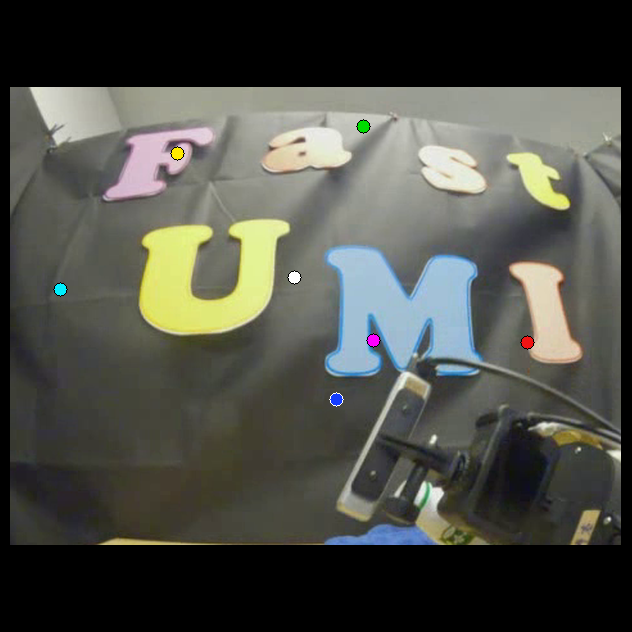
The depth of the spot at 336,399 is 823 millimetres.
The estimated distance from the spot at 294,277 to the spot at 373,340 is 239 millimetres.
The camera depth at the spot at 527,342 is 893 millimetres.
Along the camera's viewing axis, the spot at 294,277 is 928 millimetres out.
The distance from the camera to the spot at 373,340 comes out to 872 millimetres.
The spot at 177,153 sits 1110 millimetres from the camera.
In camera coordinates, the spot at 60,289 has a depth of 892 millimetres.
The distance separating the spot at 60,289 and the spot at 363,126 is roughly 1007 millimetres.
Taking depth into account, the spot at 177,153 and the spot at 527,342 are 1133 millimetres apart.
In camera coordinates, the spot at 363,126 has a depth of 1189 millimetres.
